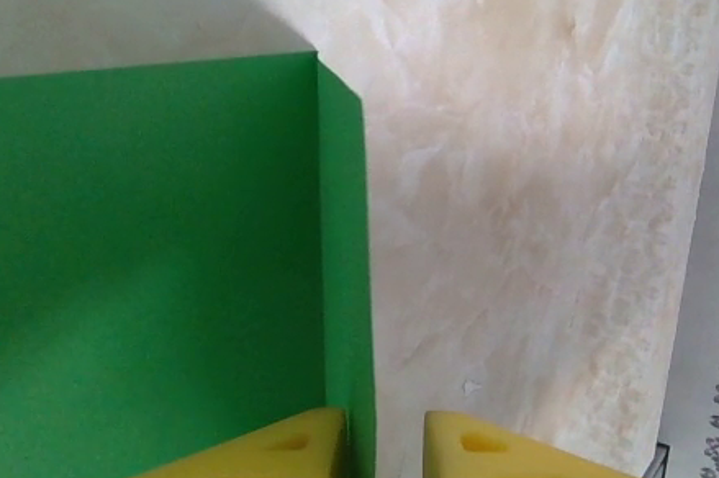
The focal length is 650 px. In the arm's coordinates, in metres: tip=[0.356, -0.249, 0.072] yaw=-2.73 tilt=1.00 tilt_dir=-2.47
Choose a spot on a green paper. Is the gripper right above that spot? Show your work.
Green paper: pixel (120, 282)
Going straight down, the gripper lands at: (153, 348)
Gap right in the image ≈ -0.005 m
Gap up in the image ≈ 0.015 m
Image right, in the arm's axes = (cos(yaw), sin(yaw)) = (cos(-2.73), sin(-2.73)) = (-0.916, -0.400)
Image up, in the arm's axes = (-sin(yaw), cos(yaw)) = (0.400, -0.916)
Move = gap right × image right + gap up × image up = -0.005 × (-0.916, -0.400) + 0.015 × (0.400, -0.916) = (0.011, -0.012) m
Goal = tip + move = (0.356, -0.249) + (0.011, -0.012) = (0.367, -0.261) m
Length of the move = √(0.011² + (-0.012)²) = 0.016 m
Lined up (within 0.02 m)? 0.016 < 0.02, so yes
